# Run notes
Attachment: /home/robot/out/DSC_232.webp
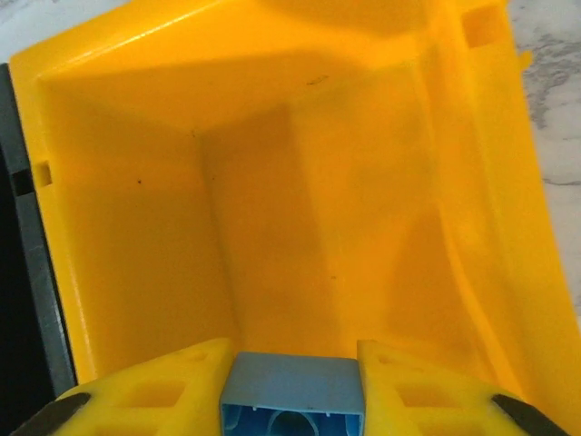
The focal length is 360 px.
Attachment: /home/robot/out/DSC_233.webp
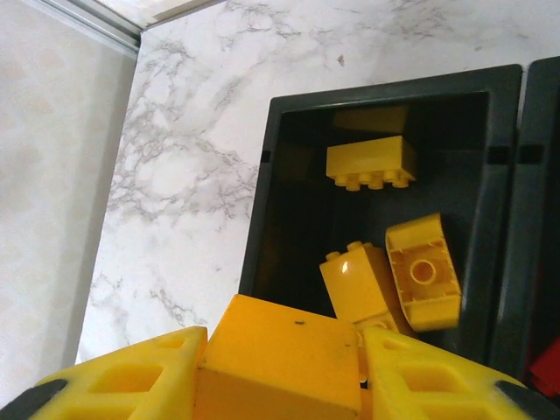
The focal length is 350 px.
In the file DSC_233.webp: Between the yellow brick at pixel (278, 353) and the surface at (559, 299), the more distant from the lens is the surface at (559, 299).
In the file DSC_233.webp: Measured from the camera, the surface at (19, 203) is 450mm away.
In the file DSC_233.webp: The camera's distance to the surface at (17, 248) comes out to 453mm.
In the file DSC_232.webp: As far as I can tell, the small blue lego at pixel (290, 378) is 83mm from the camera.
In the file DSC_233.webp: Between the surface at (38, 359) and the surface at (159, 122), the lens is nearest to the surface at (159, 122).
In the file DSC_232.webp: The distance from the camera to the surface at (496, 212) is 68mm.
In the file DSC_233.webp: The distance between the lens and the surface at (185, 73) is 397mm.
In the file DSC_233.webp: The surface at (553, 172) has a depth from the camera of 119mm.
